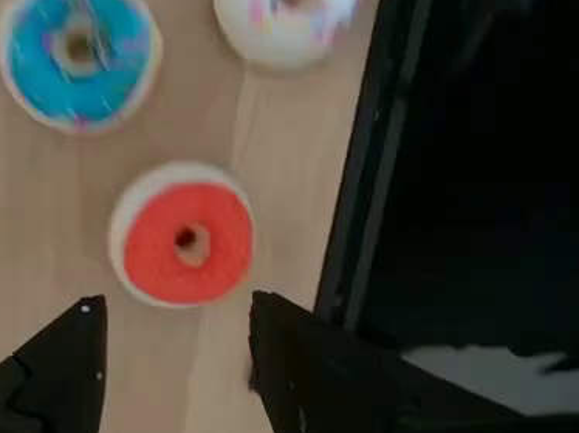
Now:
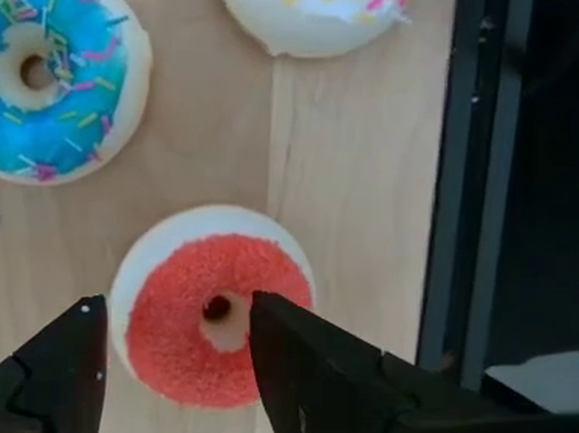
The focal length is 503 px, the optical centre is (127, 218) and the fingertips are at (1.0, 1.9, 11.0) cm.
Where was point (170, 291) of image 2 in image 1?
[155, 219]
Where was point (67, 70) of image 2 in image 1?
[107, 53]
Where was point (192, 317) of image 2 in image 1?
[169, 239]
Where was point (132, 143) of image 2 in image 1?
[141, 110]
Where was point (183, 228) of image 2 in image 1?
[170, 174]
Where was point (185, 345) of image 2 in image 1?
[162, 258]
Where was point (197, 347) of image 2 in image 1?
[171, 260]
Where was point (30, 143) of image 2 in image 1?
[75, 99]
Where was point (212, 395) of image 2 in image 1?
[178, 295]
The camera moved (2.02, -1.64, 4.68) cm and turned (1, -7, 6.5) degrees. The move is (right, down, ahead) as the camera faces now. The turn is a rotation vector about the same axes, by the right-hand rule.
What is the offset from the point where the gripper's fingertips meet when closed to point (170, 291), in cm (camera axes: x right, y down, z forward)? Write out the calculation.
Match in image 1: (155, 219)
Lens distortion: small
Without the rotation = (155, 219) rotated by (-1, 7, -6.5) degrees = (218, 221)
Parallax in y = 221 - 291 = -70 px
Pixels from centre = 221 - 218 = 3 px
Depth = (focal length × move down - pixels from centre × move ahead) / parallax = (503 × (-1.64) - 3 × 4.68) / (-70) = (-824.92 - 14.04) / (-70) = -838.96 / (-70) = 12.0 cm
Right of the camera = (x - centre x) × depth / focal length = (170 - 127) × 12.0 / 503 = 1.0 cm
Down from the camera = (y - centre y) × depth / focal length = (291 - 218) × 12.0 / 503 = 1.7 cm
Offset = (right, down, depth) - fingertips = (1.0, 1.7, 12.0) - (1.0, 1.9, 11.0) = (0.0, -0.2, 1.0) cm
Would closing now pinch that exact spot? maybe
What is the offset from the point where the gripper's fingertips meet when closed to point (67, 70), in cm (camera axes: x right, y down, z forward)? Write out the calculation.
Match in image 1: (107, 53)
Lens distortion: small
Without the rotation = (107, 53) rotated by (-1, 7, -6.5) degrees = (150, 62)
Parallax in x = 150 - 67 = 83 px
Pixels from centre = 150 - 127 = 23 px
Depth = (focal length × move right - pixels from centre × move ahead) / parallax = (503 × 2.02 - 23 × 4.68) / 83 = (1016.06 - 107.64) / 83 = 908.42 / 83 = 10.9 cm
Right of the camera = (x - centre x) × depth / focal length = (67 - 127) × 10.9 / 503 = -1.3 cm
Down from the camera = (y - centre y) × depth / focal length = (70 - 218) × 10.9 / 503 = -3.2 cm
Offset = (right, down, depth) - fingertips = (-1.3, -3.2, 10.9) - (1.0, 1.9, 11.0) = (-2.3, -5.1, -0.1) cm
Would closing now pinch that exact spot? no
